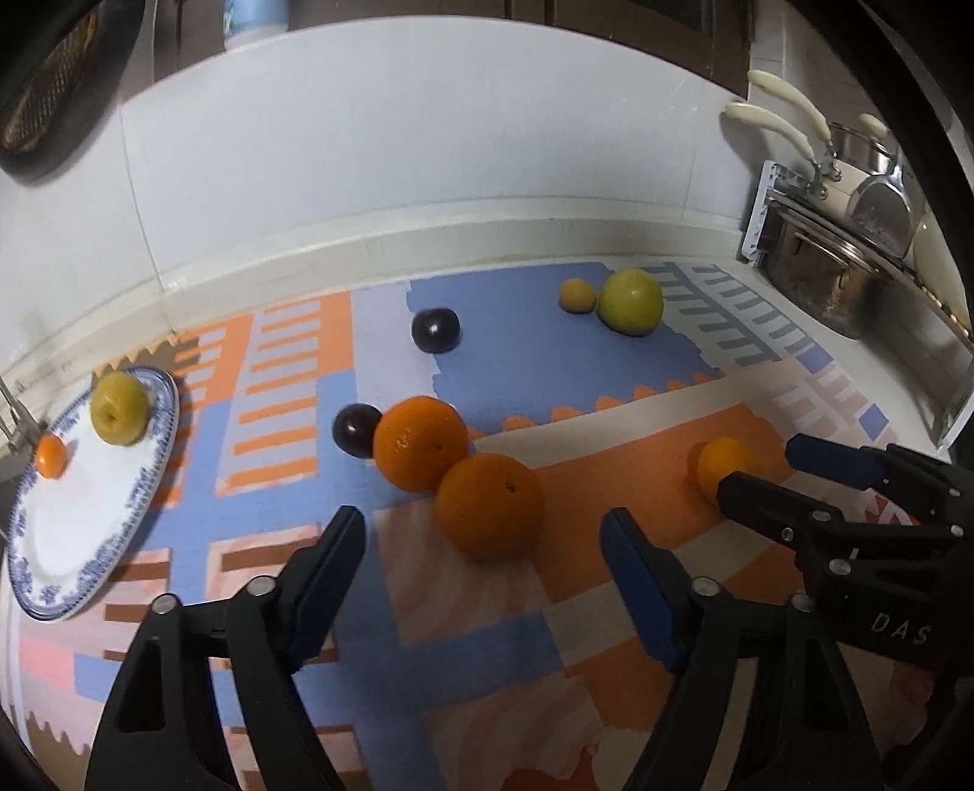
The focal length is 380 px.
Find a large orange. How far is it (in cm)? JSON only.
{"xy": [420, 437], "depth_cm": 14.3}
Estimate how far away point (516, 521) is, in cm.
12.5
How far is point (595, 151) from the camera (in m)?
0.30
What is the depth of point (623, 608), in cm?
12.4
